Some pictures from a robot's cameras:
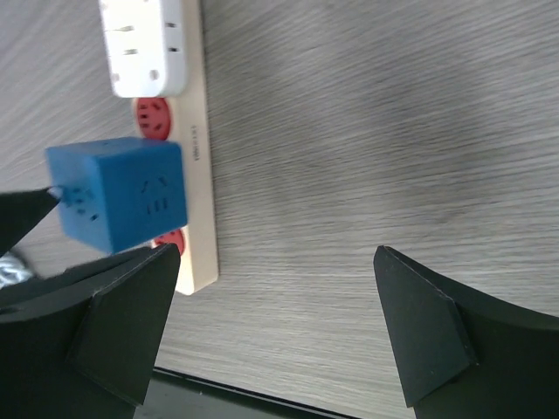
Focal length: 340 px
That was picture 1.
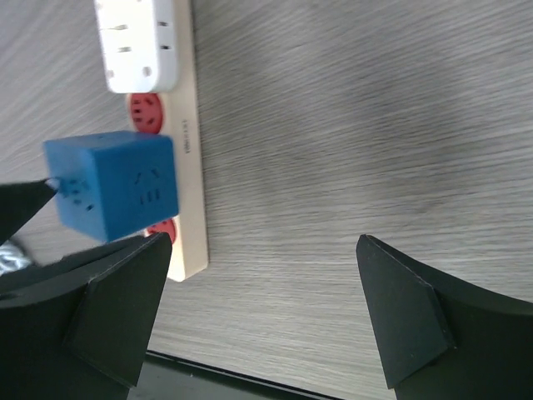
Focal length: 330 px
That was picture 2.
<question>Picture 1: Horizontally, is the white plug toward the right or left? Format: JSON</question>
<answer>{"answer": "left"}</answer>
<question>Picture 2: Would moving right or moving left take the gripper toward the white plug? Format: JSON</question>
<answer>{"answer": "left"}</answer>
